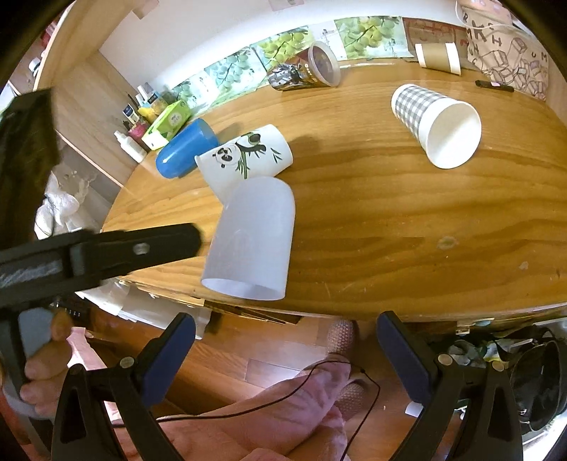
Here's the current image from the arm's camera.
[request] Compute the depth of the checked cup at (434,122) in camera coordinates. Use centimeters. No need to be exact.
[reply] Roughly 12 cm.
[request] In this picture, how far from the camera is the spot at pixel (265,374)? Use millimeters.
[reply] Roughly 840 mm.
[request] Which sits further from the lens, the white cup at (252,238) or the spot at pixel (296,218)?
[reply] The spot at pixel (296,218).
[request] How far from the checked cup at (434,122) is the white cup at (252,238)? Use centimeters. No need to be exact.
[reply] Roughly 17 cm.
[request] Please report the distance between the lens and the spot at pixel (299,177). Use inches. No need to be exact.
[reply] Roughly 9 in.
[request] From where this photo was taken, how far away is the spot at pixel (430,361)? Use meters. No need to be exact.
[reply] Roughly 0.06 m.
